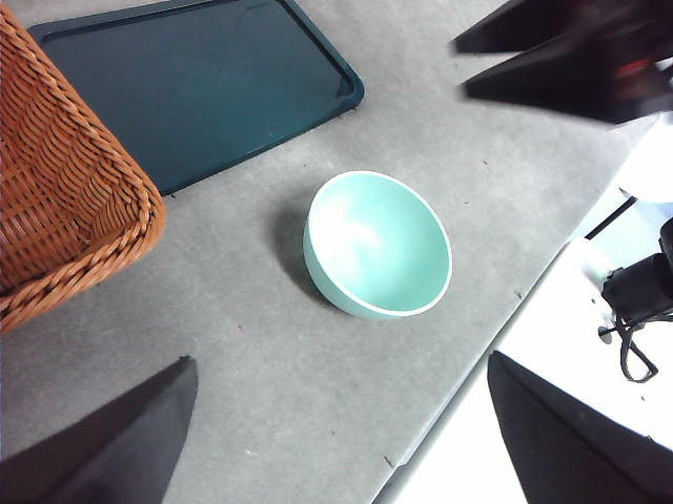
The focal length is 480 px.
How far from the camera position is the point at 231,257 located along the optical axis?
356mm

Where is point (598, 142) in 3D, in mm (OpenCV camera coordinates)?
(362, -158, 683)

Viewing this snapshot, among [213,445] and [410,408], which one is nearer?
[213,445]

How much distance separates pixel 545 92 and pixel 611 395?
1.181ft

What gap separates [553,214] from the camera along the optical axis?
0.559m

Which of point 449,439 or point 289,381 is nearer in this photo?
point 289,381

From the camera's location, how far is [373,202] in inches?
15.84

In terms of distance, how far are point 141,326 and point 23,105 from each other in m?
0.155

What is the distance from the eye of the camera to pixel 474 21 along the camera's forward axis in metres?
0.677

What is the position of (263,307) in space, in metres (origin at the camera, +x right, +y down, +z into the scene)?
(-0.059, 0.040, 0.350)

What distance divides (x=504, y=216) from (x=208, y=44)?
1.120 ft

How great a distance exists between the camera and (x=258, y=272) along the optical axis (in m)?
0.360

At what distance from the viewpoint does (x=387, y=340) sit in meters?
0.385

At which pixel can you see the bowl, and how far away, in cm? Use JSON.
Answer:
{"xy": [379, 243], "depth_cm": 42.5}

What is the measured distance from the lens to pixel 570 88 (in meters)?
0.225

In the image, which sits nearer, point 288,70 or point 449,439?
point 449,439

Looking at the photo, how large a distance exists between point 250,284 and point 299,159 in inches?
5.22

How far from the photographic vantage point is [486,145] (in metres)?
0.560
